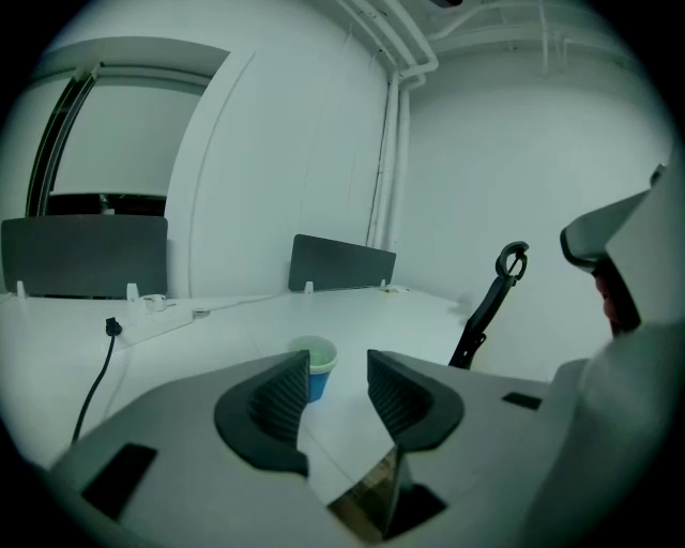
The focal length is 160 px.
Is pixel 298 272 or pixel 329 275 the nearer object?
pixel 298 272

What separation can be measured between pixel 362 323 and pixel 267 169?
714mm

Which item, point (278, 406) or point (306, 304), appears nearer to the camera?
point (278, 406)

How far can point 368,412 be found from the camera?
0.198 m

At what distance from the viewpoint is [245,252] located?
60.1cm

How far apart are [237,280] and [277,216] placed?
0.325m

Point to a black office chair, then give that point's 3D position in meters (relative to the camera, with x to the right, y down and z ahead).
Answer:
(487,305), at (0.554, 0.120, 0.488)

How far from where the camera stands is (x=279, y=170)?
2.016ft

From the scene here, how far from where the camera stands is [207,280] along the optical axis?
51.4cm

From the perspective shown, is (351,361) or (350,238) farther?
(350,238)

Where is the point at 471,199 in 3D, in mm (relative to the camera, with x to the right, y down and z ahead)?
(921, -531, 909)

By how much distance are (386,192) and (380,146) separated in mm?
400

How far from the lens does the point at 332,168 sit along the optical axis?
0.794 meters

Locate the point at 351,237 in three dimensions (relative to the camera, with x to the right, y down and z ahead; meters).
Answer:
(0.063, -0.237, 1.012)

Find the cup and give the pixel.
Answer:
[319, 361]

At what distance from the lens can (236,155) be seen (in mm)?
475

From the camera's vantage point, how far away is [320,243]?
694 millimetres

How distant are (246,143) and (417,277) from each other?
1.313 metres

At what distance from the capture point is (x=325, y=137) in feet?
2.346
